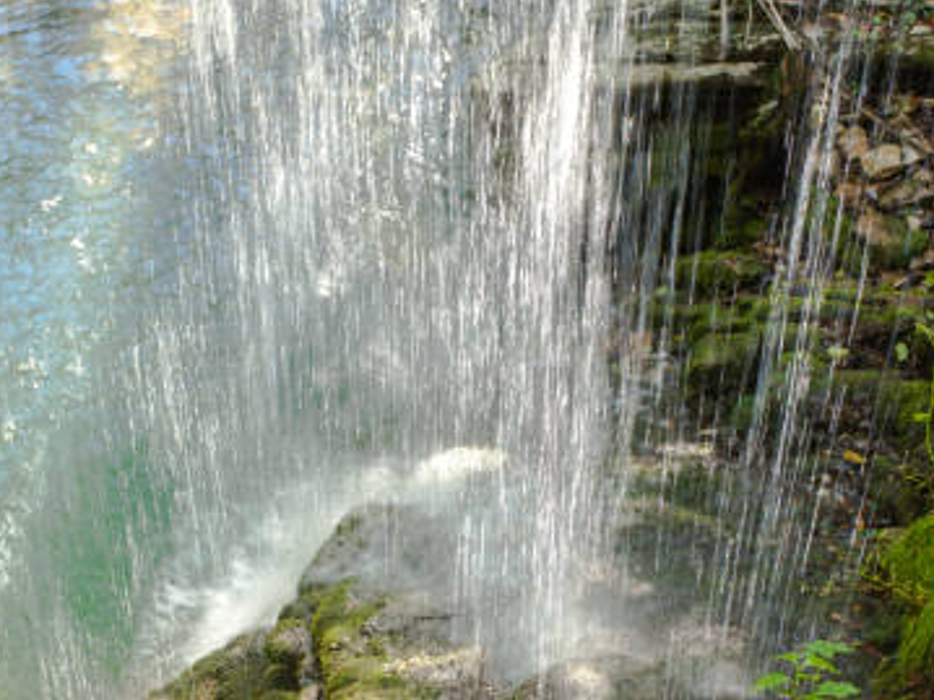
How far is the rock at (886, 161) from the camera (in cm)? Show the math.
Edge pixels: (860, 172), (917, 151)
Real size ~ 38.4 cm
Apparent size = sqrt((917 - 860)**2 + (172 - 151)**2) = 61 px
Focal length ~ 890 px
Depth = focal length * real size / apparent size = 890 * 38.4 / 61 = 560.3 cm
